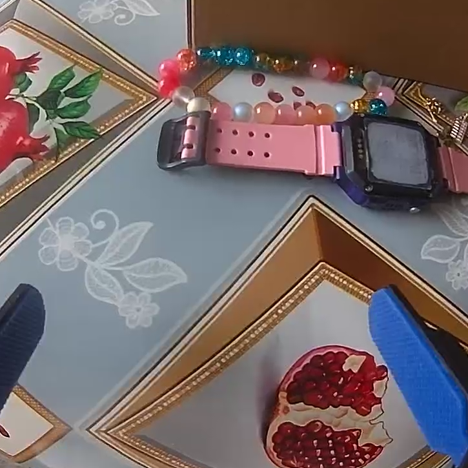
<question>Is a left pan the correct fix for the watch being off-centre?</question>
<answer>no</answer>
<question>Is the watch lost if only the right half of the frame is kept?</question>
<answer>no</answer>
